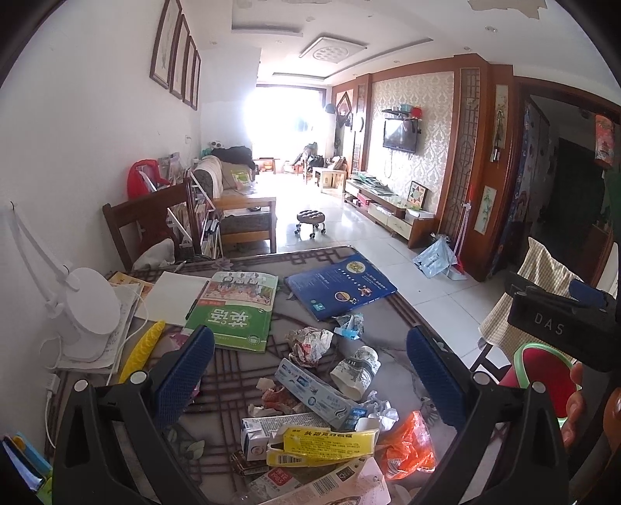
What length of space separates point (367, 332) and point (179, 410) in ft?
1.531

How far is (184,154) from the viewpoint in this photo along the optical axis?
1952mm

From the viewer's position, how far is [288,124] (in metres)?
4.683

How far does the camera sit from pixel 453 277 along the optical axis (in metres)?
2.070

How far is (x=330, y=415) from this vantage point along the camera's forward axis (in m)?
0.258

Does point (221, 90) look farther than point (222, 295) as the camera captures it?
Yes

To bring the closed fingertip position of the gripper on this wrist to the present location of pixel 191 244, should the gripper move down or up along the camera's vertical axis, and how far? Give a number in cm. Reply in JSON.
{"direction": "up", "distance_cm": 11.4}

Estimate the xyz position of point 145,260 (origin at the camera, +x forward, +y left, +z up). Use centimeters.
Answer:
(67.3, 56.3, 0.4)

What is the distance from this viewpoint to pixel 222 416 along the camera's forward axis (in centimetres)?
30.5

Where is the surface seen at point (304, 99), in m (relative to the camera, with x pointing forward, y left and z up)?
(4.485, 0.139, 3.652)

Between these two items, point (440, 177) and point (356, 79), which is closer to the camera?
point (440, 177)

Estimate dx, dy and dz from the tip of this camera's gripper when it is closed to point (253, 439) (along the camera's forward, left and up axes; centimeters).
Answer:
(8.1, 6.6, -16.7)

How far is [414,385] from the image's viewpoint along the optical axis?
0.370 m

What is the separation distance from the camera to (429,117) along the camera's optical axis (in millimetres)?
2309

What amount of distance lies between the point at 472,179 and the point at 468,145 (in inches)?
14.79

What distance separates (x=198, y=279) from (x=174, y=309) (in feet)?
0.431

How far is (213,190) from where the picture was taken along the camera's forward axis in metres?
1.882

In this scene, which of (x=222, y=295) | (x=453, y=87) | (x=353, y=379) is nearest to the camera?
(x=353, y=379)

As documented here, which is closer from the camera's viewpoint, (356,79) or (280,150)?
(356,79)

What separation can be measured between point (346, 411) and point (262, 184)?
15.475 ft

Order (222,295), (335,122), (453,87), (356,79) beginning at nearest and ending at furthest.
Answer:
(222,295) → (453,87) → (356,79) → (335,122)

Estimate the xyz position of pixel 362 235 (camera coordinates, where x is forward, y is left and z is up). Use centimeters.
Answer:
(286.9, -63.2, 32.7)

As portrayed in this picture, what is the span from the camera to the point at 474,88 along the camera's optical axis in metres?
1.508

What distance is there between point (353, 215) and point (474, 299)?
2.148 m

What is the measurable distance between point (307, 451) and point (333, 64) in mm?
4452

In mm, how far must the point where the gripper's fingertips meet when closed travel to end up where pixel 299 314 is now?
413

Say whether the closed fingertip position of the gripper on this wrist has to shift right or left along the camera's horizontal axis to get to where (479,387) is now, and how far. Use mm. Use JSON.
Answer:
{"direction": "right", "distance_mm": 57}
